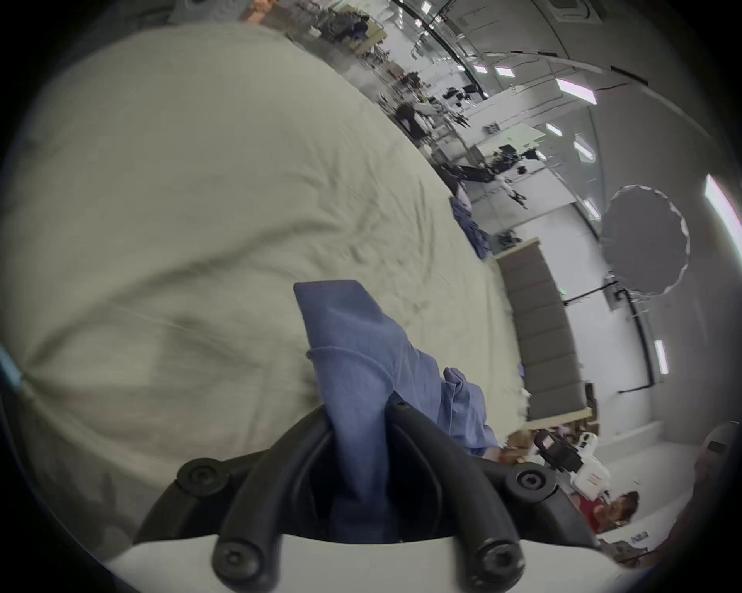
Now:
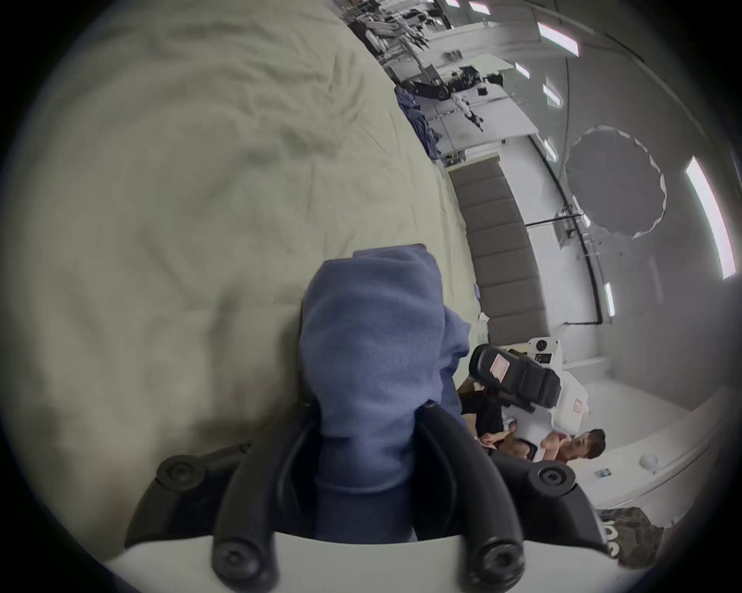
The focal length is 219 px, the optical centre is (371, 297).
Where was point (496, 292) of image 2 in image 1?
[538, 370]
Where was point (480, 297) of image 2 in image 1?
[524, 376]
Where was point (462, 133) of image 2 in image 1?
[508, 213]
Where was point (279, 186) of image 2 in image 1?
[413, 332]
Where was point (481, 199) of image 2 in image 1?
[525, 284]
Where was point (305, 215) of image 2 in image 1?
[420, 343]
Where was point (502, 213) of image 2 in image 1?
[543, 296]
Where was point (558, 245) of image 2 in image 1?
[608, 310]
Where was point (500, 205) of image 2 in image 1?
[541, 289]
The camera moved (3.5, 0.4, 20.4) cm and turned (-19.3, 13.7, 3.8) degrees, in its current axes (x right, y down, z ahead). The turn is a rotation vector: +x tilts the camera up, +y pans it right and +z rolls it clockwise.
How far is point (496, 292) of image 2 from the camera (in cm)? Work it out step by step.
Match in image 1: (538, 370)
Lens distortion: too large to triangulate
Estimated depth ≈ 100.8 cm
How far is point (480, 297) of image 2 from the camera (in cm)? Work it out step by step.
Match in image 1: (524, 376)
Lens distortion: too large to triangulate
Estimated depth ≈ 104.5 cm
